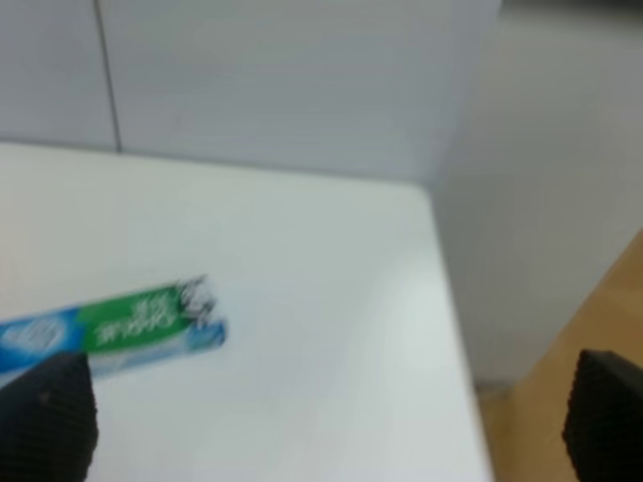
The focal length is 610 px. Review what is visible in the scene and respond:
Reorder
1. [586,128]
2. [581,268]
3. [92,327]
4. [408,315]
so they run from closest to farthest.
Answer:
[92,327]
[408,315]
[586,128]
[581,268]

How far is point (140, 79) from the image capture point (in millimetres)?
675

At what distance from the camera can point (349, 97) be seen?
0.673 metres

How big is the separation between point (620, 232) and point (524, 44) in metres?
0.397

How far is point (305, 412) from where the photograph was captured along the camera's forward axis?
0.560m

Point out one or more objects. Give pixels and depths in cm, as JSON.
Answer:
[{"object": "box", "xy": [112, 325], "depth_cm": 54.5}]

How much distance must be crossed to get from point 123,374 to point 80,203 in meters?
0.234

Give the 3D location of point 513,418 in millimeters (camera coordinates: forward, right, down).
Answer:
(1386, 426, 398)

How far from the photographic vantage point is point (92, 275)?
63.2 centimetres

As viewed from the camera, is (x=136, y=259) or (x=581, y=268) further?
(x=581, y=268)

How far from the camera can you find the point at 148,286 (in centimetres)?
63.2

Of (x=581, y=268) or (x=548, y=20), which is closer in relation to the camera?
(x=548, y=20)

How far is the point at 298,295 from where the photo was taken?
652 millimetres

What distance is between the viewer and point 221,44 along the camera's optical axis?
63.1cm

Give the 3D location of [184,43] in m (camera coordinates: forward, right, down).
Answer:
(0.636, -0.144, -0.204)

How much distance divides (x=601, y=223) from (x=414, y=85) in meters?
0.433

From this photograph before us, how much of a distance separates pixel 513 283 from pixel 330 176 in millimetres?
436

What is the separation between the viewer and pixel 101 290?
0.621 metres
